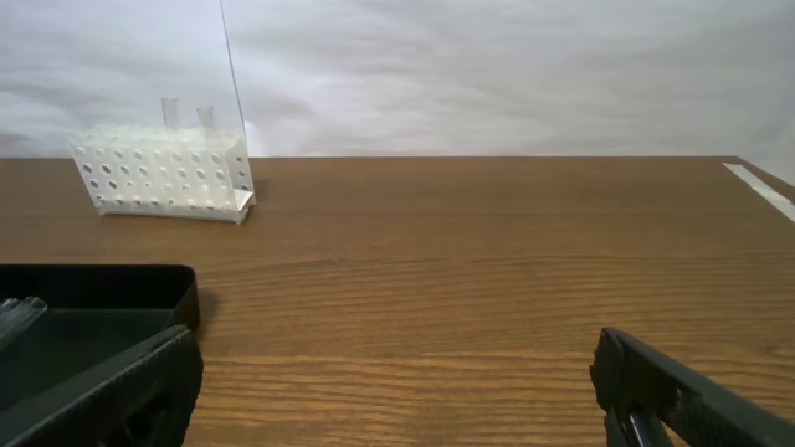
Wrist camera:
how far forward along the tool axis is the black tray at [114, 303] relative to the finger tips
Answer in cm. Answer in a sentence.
Measured along the approach axis, the fingertips are short of the black tray at [114, 303] by 16.2 centimetres.
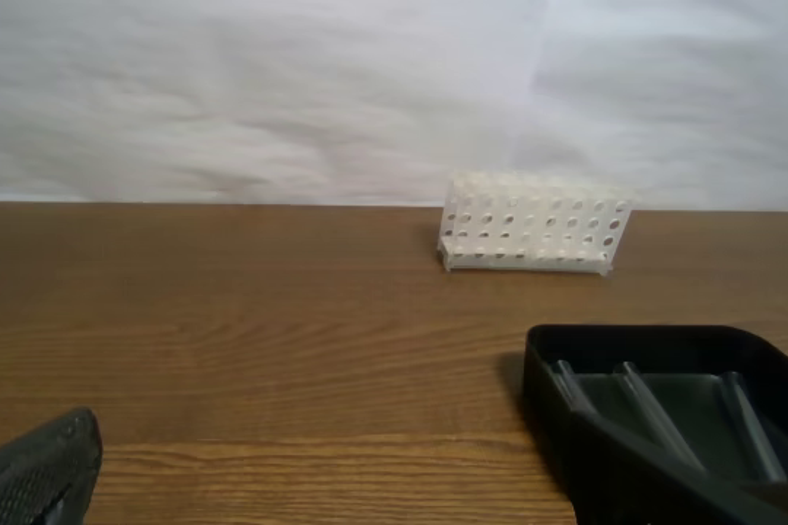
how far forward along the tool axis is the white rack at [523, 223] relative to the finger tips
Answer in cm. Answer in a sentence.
Measured along the approach axis, the fingertips are short of the white rack at [523, 223] by 37.6 centimetres.
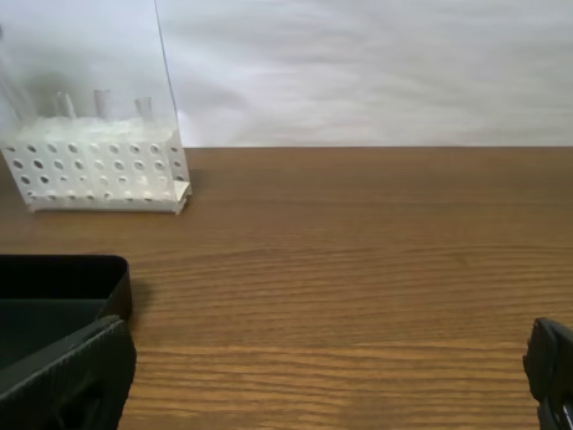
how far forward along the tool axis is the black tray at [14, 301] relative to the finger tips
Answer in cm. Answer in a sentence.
Measured along the approach axis, the fingertips are short of the black tray at [14, 301] by 15.8 centimetres.
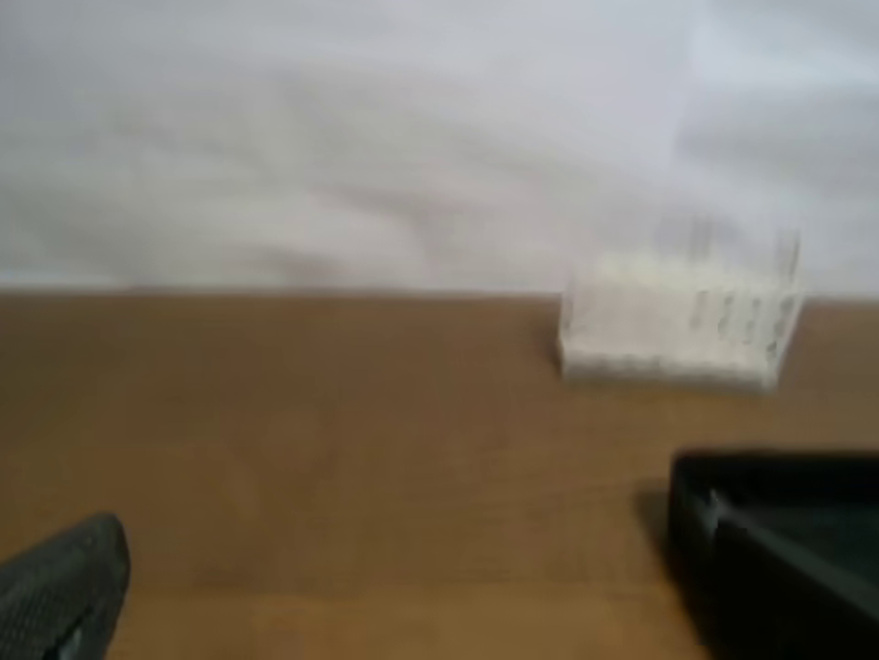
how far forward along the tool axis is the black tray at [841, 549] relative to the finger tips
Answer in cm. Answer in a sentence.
Measured along the approach axis, the fingertips are short of the black tray at [841, 549] by 18.3 centimetres.
